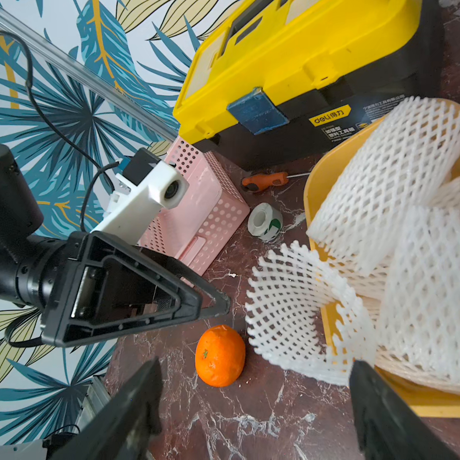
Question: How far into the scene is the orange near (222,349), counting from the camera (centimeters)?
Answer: 34.8 cm, roughly.

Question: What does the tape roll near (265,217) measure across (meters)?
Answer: The tape roll near (265,217): about 0.058 m.

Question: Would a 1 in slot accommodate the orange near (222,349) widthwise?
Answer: No

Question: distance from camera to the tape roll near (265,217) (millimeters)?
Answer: It's roughly 426 mm from the lens.

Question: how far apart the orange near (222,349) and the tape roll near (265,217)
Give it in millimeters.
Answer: About 195 mm apart.

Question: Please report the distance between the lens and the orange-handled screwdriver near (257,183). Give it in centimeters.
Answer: It's about 46.1 cm away.

